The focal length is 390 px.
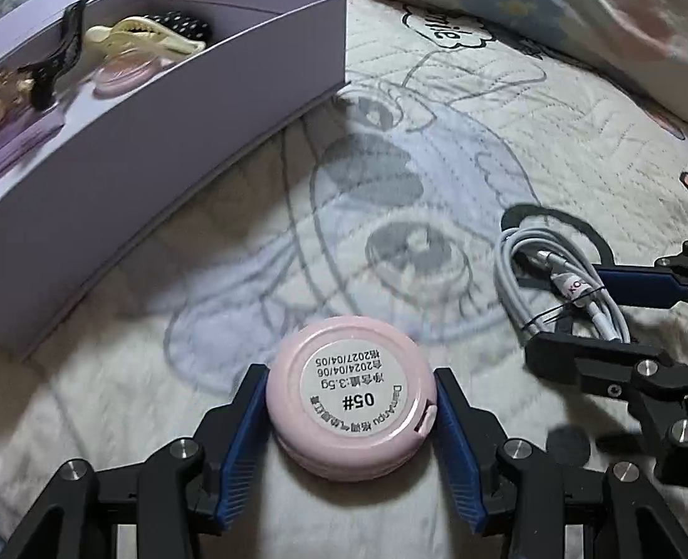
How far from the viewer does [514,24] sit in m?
0.311

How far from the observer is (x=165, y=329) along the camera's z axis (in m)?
0.129

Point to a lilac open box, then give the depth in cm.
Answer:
(148, 152), 12.5 cm

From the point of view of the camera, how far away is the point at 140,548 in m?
0.048

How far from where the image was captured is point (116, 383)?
0.113 m

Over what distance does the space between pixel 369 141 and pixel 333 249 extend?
75 mm

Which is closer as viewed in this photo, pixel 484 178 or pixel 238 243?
pixel 238 243

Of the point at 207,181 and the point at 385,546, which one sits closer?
the point at 385,546

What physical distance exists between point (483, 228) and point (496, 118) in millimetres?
108

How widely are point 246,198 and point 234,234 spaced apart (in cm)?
2.0

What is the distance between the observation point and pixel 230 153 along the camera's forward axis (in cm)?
16.4

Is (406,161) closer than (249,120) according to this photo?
No

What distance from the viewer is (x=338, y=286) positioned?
0.147m

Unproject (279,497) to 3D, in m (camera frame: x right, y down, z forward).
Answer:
(-0.019, 0.063, 0.098)

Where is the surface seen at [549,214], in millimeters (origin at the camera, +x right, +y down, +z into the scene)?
(111, -35, 186)

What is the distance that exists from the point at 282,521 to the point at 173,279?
0.318ft

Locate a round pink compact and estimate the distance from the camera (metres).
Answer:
[351,403], 0.098 metres

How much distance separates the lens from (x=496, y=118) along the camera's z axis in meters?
0.227

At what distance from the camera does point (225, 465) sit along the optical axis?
0.075 m
